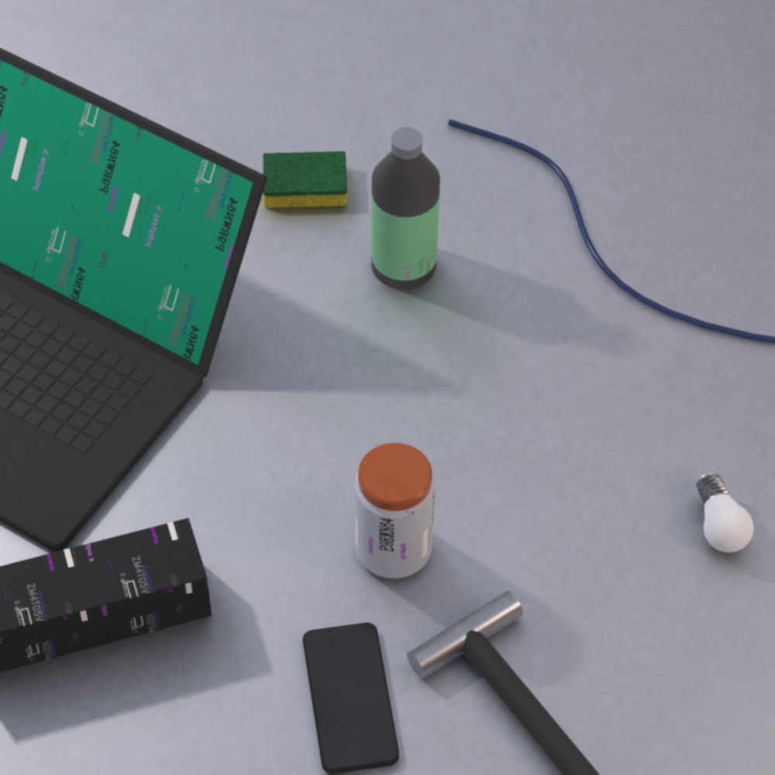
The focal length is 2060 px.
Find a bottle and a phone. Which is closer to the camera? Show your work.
Bottle: at (404, 214), depth: about 200.5 cm
Phone: at (350, 698), depth: about 181.7 cm
Compare the depths: 181.7 < 200.5
Answer: phone
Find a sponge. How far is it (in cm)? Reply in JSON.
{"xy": [304, 179], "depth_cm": 215.3}
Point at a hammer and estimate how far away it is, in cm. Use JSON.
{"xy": [501, 676], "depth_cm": 181.2}
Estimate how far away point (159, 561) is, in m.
1.83
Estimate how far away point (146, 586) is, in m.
1.81
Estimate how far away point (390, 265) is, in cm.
207.3
